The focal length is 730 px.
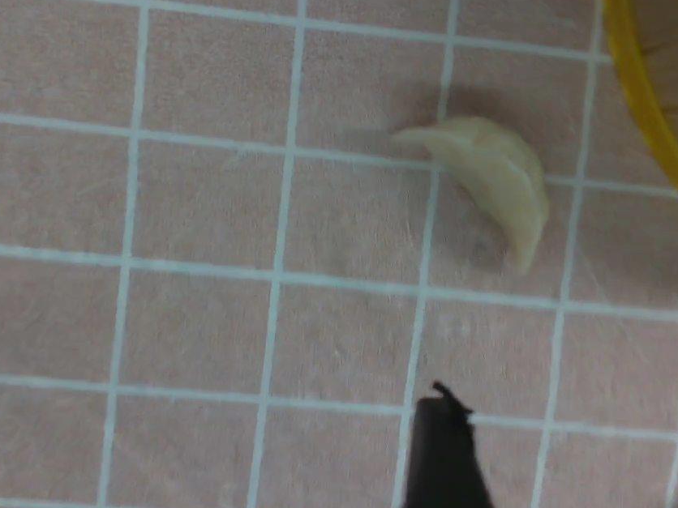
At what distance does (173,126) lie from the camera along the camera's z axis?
23.1cm

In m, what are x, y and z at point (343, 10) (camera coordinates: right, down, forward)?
(0.001, -0.078, 0.238)

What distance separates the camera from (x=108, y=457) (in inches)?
9.04

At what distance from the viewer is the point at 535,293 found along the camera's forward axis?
9.80 inches

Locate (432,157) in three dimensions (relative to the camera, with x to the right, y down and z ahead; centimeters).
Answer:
(3.1, -3.2, 24.3)

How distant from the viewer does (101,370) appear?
229 mm

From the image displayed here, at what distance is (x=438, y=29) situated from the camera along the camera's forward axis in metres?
0.242

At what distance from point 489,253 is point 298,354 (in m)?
0.072

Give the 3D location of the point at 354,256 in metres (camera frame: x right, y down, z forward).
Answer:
(0.005, 0.001, 0.239)

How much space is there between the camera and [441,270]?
244 mm

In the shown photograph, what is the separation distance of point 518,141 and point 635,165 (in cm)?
4.2

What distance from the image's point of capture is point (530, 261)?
9.78 inches

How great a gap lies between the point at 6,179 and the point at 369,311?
4.77 inches

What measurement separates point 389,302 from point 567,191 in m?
0.071

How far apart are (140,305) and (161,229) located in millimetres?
25

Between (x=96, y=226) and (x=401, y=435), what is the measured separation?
0.120m

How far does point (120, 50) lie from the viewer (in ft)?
0.748

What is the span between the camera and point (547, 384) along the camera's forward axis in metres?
0.250
